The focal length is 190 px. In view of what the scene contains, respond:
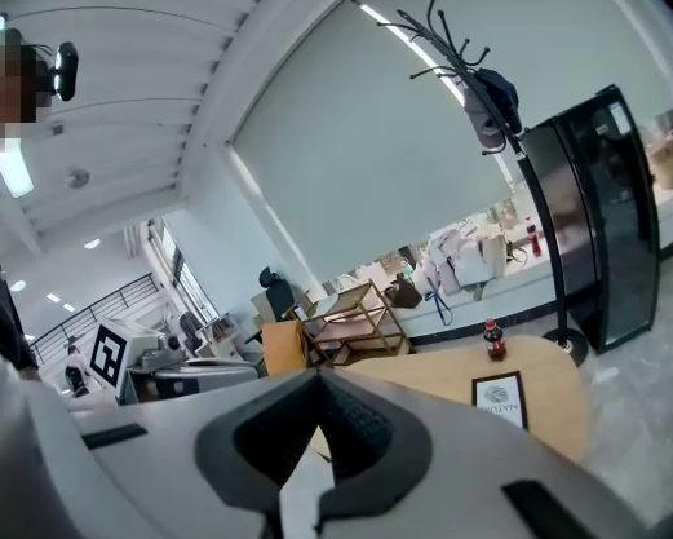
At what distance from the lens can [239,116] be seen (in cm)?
149.2

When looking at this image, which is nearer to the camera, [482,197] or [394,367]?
[394,367]

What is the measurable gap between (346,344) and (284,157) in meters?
1.794

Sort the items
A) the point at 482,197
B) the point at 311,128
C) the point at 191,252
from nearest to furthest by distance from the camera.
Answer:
1. the point at 482,197
2. the point at 311,128
3. the point at 191,252

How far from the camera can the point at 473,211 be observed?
108.0 centimetres

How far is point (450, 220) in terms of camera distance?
117.4 centimetres

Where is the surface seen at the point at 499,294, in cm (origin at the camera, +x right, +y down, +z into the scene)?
(99.0, 13.9, 100.8)

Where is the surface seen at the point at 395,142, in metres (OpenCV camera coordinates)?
(0.389, -0.815, 1.130)

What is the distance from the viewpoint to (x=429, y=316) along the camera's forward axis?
4.260 feet

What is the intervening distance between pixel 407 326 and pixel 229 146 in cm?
242.7

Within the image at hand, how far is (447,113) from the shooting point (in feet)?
2.987

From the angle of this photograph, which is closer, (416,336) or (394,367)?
(394,367)

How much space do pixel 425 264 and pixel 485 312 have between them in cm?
50.3

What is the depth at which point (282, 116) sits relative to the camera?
138.3cm

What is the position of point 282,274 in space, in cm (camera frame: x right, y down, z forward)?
(-52.2, 4.8, 184.0)

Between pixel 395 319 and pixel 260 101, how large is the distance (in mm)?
2169

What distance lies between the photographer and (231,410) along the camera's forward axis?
5.9 centimetres

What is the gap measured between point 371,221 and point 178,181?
2.477 m

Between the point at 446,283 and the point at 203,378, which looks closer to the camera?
the point at 203,378

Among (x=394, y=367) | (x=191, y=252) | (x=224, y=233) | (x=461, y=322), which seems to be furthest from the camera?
(x=191, y=252)

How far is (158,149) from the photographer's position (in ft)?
4.629

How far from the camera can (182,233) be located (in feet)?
8.609

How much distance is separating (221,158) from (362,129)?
1389mm
